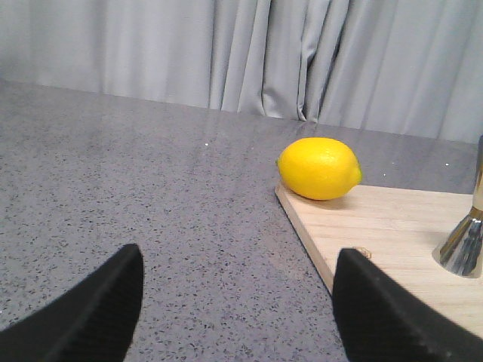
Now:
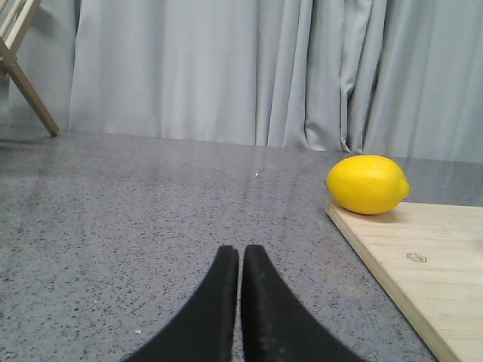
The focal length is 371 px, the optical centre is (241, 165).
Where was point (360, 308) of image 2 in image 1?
[301, 311]
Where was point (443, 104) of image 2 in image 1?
[401, 76]
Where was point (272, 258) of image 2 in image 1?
[213, 250]
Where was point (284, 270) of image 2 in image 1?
[226, 265]
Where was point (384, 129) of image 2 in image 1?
[341, 99]
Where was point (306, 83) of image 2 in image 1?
[266, 44]
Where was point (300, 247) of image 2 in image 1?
[245, 236]
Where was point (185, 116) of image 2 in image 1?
[131, 71]
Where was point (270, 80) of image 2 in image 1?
[227, 38]
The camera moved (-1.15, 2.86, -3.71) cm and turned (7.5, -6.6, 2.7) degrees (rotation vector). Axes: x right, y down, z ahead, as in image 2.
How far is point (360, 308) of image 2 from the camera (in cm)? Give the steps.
Match in image 1: (301, 311)
Lens distortion: small
Corrected for the turn = (301, 311) rotated by (-7.5, 6.6, -2.7) degrees = (360, 371)
Disparity in y = 371 - 308 = 63 px
Pixels from centre = 371 - 165 = 206 px
Depth = (focal length · move down - pixels from centre · move ahead) / disparity = (371 · 2.86 - 206 · (-3.71)) / 63 = (1061.06 - (-764.26)) / 63 = 1825.32 / 63 = 29.0 cm
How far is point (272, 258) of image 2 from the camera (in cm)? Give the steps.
Match in image 1: (213, 250)
Lens distortion: small
Corrected for the turn = (213, 250) rotated by (-7.5, 6.6, -2.7) degrees = (261, 303)
Disparity in y = 303 - 258 = 45 px
Pixels from centre = 303 - 165 = 138 px
Depth = (focal length · move down - pixels from centre · move ahead) / disparity = (371 · 2.86 - 138 · (-3.71)) / 45 = (1061.06 - (-511.98)) / 45 = 1573.04 / 45 = 35.0 cm
